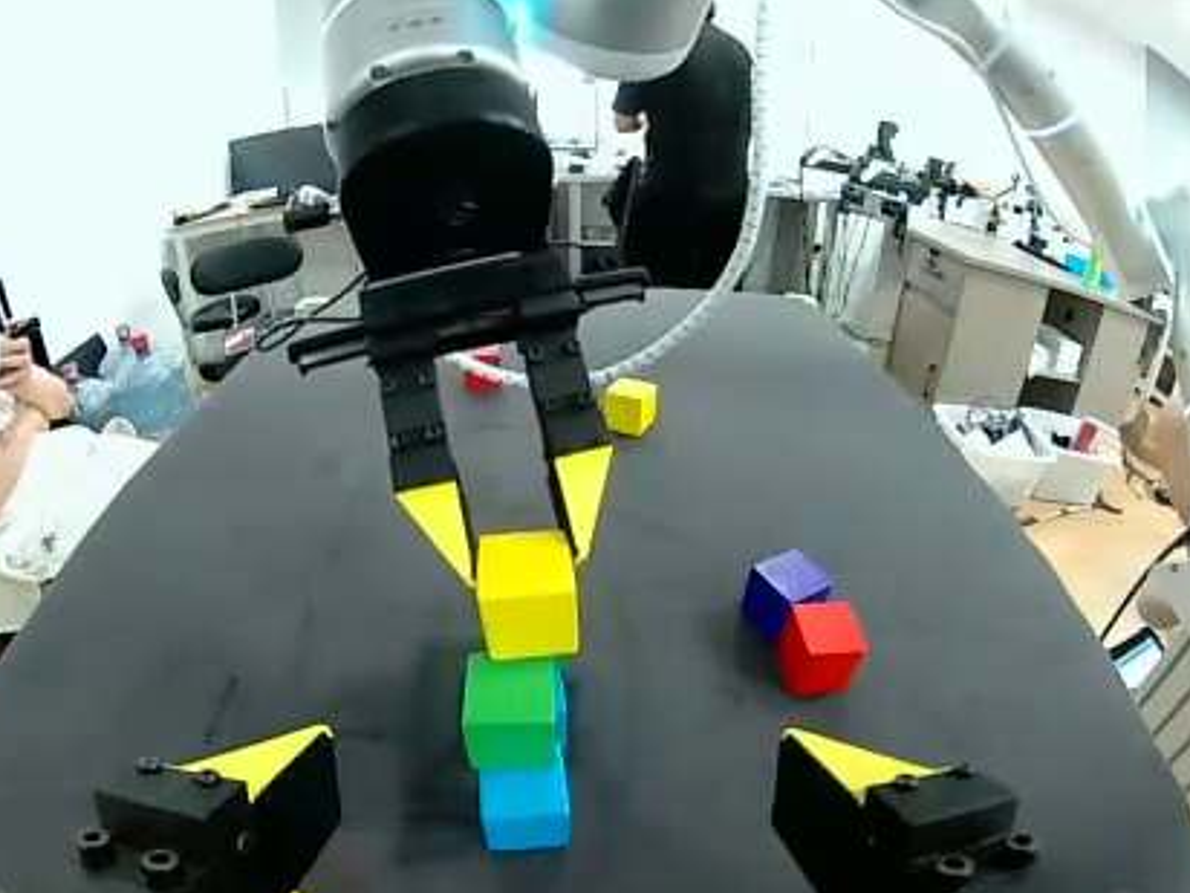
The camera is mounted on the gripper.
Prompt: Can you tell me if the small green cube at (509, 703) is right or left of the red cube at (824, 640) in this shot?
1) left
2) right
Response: 1) left

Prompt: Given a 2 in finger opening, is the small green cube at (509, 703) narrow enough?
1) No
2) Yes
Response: 2) Yes

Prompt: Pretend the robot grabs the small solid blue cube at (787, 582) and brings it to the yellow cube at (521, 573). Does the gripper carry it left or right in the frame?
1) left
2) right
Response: 1) left

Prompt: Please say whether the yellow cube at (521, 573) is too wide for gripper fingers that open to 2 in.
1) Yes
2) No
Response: 2) No

